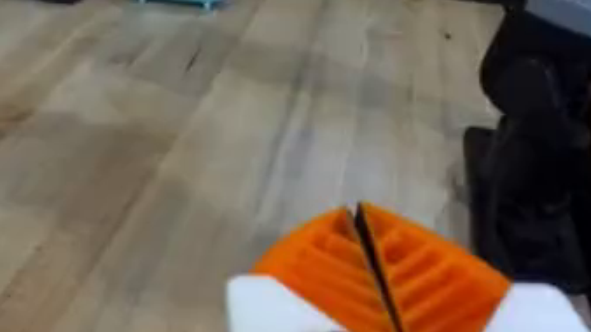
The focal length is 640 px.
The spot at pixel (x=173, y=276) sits 0.403 metres from the camera.
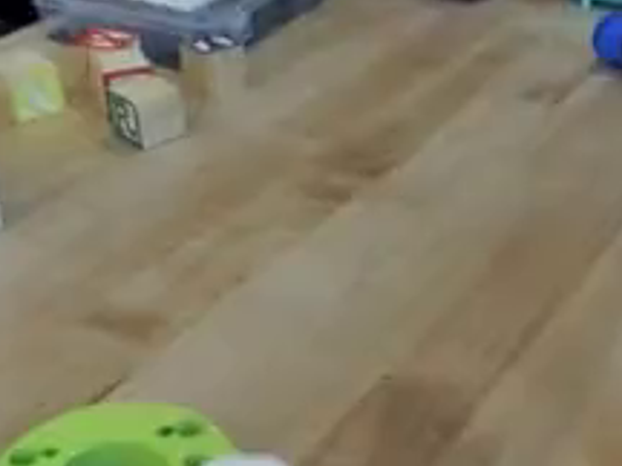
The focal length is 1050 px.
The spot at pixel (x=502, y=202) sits 0.567 metres from the camera.
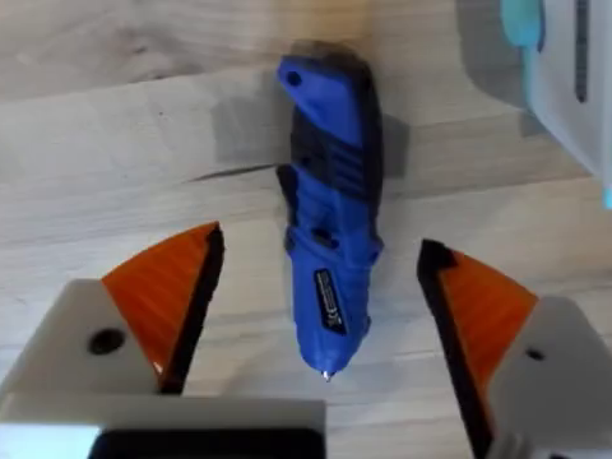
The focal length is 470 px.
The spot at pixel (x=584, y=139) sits 0.176 metres from the camera.
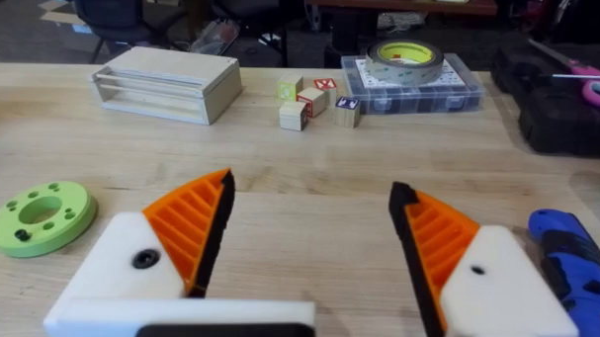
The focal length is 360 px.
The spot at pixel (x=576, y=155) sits 0.439 metres from the camera.
